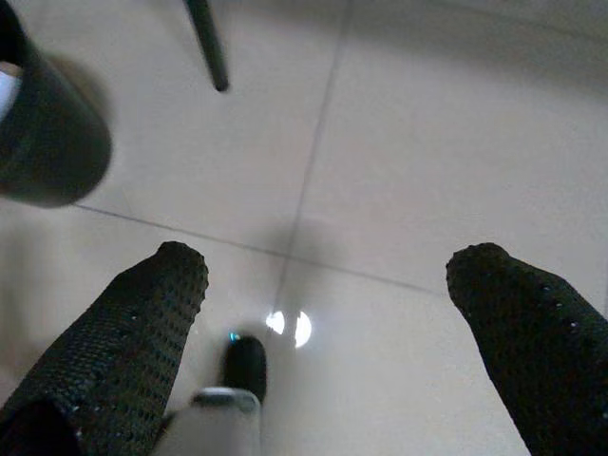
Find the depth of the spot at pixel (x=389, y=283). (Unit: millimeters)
It's roughly 649 millimeters from the lens.
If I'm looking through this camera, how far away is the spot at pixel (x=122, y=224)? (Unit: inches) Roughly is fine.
Depth: 26 inches.
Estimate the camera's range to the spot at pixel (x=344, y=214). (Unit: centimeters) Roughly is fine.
The spot at pixel (x=344, y=214) sits about 67 centimeters away.
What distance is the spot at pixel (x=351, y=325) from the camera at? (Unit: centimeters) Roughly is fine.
Roughly 64 centimeters from the viewpoint.
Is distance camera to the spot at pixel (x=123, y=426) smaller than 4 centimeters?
nope
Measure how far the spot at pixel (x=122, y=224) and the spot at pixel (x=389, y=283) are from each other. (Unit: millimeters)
Somewhere around 469 millimeters.
